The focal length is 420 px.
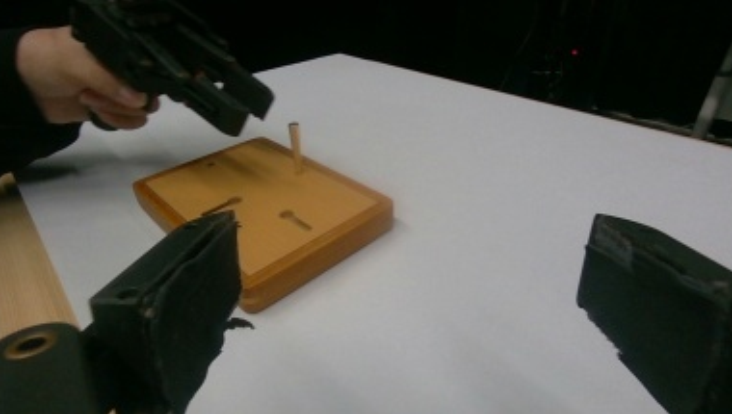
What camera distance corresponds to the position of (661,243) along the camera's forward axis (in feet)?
0.251

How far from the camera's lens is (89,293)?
0.825 feet

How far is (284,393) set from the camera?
0.191 m

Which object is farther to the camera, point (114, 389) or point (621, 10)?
point (621, 10)

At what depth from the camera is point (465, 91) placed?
0.553m

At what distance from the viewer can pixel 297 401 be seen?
7.39 inches

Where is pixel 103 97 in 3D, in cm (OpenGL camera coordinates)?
(-19.3, 8.1, -30.8)

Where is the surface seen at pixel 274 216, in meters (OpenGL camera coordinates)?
(-0.060, -0.006, -0.278)

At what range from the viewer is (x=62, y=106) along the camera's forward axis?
322 mm

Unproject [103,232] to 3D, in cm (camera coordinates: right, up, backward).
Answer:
(-19.3, -1.8, -30.6)

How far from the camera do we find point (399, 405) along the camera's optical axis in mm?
184

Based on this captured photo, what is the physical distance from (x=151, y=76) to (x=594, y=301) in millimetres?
277

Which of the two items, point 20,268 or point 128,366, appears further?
point 20,268

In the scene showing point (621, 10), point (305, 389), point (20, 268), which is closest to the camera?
point (305, 389)

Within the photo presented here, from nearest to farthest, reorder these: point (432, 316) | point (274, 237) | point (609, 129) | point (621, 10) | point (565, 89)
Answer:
point (432, 316) → point (274, 237) → point (609, 129) → point (621, 10) → point (565, 89)

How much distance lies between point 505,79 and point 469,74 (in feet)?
0.452

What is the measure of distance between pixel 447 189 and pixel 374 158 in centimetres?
8.4

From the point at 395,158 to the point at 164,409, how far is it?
339 millimetres

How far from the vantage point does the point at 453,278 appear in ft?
0.826

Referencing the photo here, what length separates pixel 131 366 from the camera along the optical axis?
64 millimetres

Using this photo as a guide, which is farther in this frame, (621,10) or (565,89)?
(565,89)

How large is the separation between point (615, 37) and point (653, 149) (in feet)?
4.349

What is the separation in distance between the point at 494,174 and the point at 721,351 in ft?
1.008
